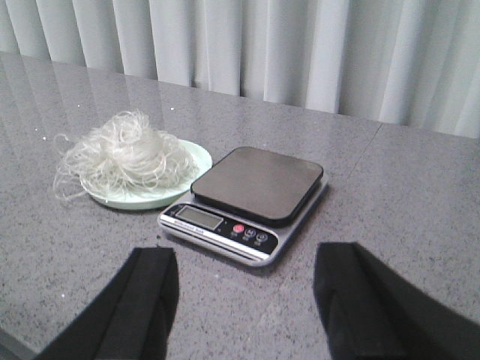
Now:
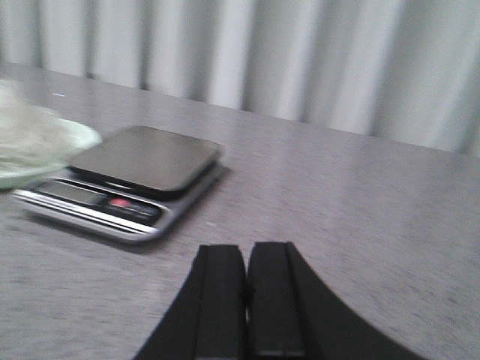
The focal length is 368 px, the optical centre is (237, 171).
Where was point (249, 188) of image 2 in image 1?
[351, 208]
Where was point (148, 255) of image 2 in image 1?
[266, 278]
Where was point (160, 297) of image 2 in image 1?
[279, 319]
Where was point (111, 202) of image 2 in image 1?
[232, 229]
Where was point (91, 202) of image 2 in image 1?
[217, 228]
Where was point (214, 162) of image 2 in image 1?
[317, 185]
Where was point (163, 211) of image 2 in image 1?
[276, 238]
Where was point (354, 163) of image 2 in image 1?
[461, 176]
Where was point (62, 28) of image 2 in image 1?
[170, 42]
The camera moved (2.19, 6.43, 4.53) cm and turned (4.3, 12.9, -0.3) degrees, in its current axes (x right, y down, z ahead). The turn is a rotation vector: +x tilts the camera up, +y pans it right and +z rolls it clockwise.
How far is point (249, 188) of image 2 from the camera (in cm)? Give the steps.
In image 1: (351, 208)
Lens distortion: small
Corrected for the turn = (351, 208) rotated by (-4.3, -12.9, 0.3) degrees = (265, 234)
Shift in y = 234 - 188 = 46 px
Pixels from centre = 234 - 171 = 63 px
Depth = (focal length · move down - pixels from centre · move ahead) / shift = (368 · 6.43 - 63 · 4.53) / 46 = (2366.24 - 285.39) / 46 = 2080.85 / 46 = 45.2 cm
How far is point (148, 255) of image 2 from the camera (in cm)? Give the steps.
In image 1: (266, 278)
Lens distortion: small
Corrected for the turn = (266, 278) rotated by (-4.3, -12.9, 0.3) degrees = (182, 310)
Shift in y = 310 - 255 = 55 px
Pixels from centre = 310 - 171 = 139 px
Depth = (focal length · move down - pixels from centre · move ahead) / shift = (368 · 6.43 - 139 · 4.53) / 55 = (2366.24 - 629.67) / 55 = 1736.57 / 55 = 31.6 cm
